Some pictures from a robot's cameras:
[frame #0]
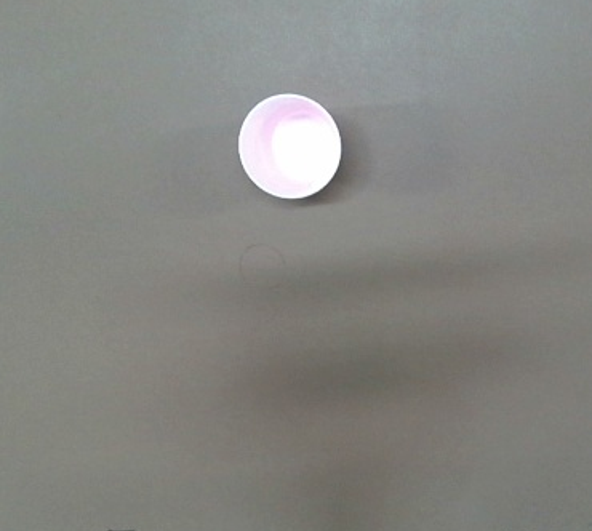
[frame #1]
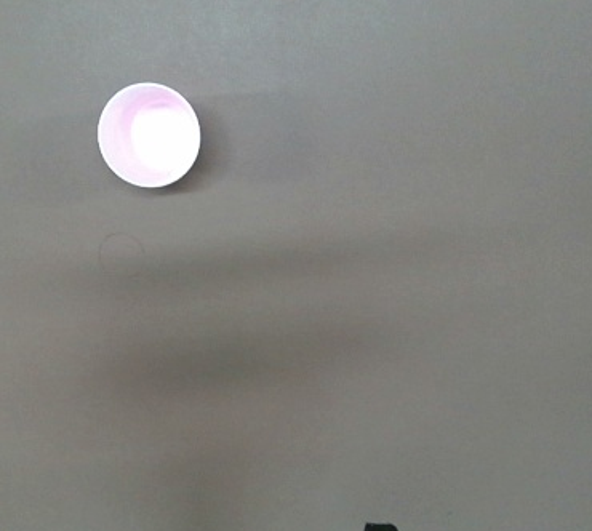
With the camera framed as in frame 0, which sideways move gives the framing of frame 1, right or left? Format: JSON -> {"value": "right"}
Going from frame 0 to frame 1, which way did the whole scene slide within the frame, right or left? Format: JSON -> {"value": "left"}
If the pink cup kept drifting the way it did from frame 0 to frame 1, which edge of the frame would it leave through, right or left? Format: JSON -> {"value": "left"}
